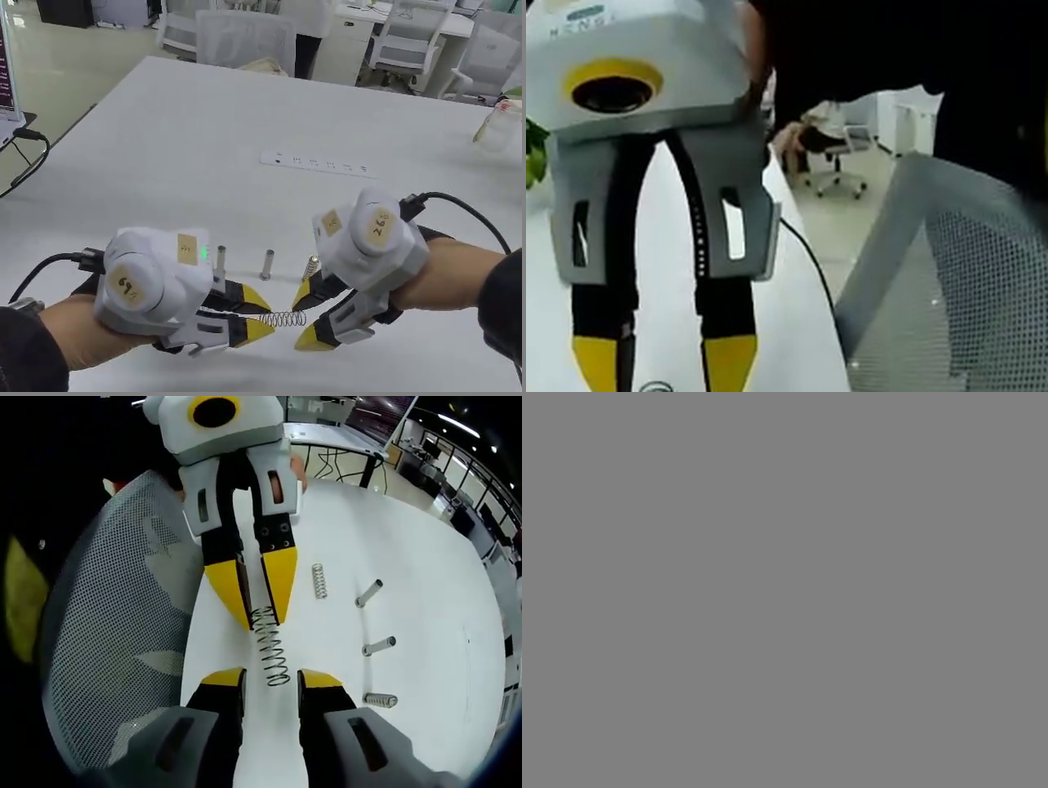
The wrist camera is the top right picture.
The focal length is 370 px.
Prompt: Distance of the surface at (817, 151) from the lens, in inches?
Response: 127.3 in

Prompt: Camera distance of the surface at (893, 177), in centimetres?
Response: 33.9 cm

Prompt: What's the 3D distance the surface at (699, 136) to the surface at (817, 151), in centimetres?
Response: 313.2 cm

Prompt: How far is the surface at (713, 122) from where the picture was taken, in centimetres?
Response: 13.9 cm

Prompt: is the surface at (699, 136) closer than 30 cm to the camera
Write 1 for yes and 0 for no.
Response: 1

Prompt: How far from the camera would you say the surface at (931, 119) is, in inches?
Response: 134.2 in

